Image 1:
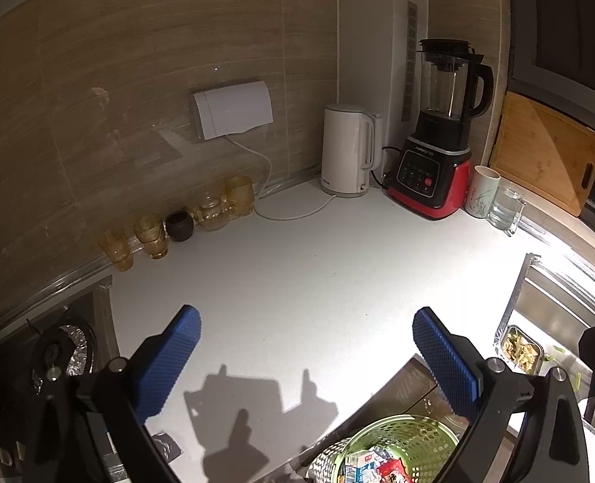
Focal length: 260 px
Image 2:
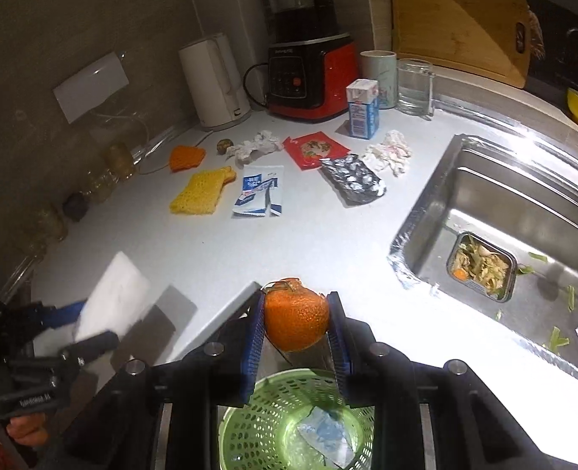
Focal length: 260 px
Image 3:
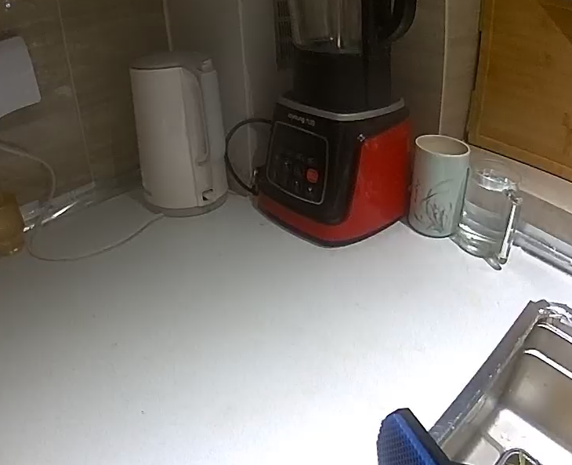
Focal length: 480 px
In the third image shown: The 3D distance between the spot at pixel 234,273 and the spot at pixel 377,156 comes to 26.1 centimetres.
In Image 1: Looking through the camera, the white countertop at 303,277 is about 50.8 centimetres away.
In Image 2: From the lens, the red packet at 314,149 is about 46.4 centimetres away.
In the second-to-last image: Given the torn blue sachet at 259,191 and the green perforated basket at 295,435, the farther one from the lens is the green perforated basket.
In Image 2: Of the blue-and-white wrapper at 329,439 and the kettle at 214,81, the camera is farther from the kettle.
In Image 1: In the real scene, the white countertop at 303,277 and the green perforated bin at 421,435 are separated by 45.5 centimetres, point to point.
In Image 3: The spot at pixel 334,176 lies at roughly 66.8 centimetres from the camera.
